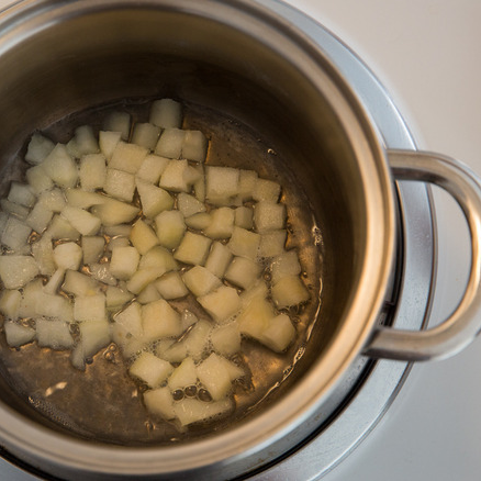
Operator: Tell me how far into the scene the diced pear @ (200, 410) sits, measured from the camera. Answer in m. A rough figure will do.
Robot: 0.37 m
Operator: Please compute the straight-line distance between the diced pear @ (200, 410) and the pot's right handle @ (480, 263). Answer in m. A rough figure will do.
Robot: 0.15 m
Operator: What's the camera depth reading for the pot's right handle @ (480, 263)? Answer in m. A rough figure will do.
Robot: 0.28 m
